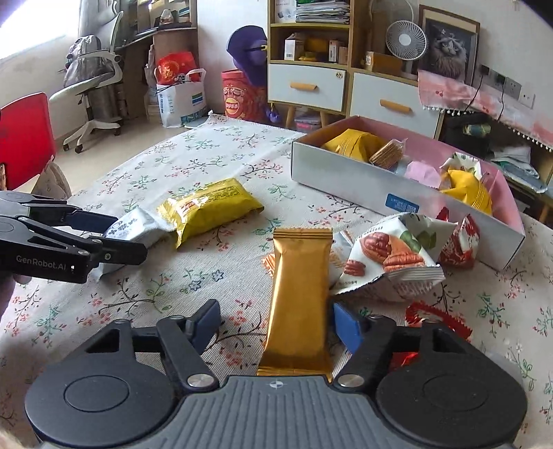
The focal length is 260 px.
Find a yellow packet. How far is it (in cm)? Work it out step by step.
Pixel: (219, 203)
Opposite edges: (171, 223), (246, 191)
Apparent size = sqrt((246 - 171)**2 + (223 - 191)**2) = 82 px
Physical size ~ 7.4 cm
Distance from the camera = focal length * physical size / apparent size = 260 * 7.4 / 82 = 23.5 cm
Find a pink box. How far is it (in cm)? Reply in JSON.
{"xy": [377, 189], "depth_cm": 22.2}
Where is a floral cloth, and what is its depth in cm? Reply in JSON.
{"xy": [479, 298], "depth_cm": 15.9}
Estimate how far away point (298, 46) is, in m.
0.89
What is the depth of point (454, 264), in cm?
16.8
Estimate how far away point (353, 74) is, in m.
0.81
